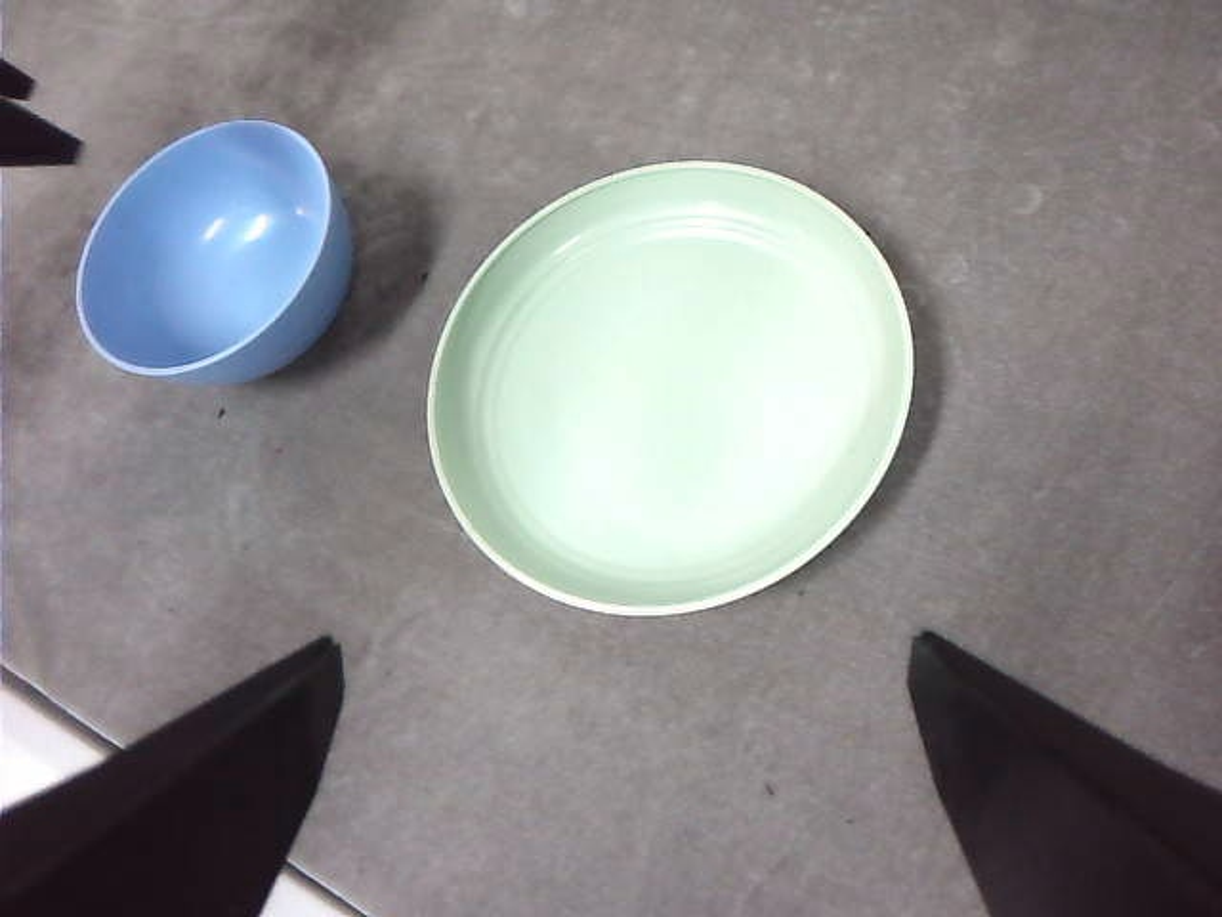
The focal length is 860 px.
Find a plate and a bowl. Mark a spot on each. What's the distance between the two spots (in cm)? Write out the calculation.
Plate: pixel (669, 383), depth: about 36.9 cm
Bowl: pixel (212, 251), depth: about 45.3 cm
Difference across the image: about 24.7 cm
Depth difference = 45.3 - 36.9 = 8.4 cm
Straight-line distance = sqrt(difference across the image^2 + depth difference^2) = sqrt(24.7^2 + 8.4^2) = 26.1 cm
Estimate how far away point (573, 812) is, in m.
0.322
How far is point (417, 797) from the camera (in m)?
0.339
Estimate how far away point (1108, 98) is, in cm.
37.0
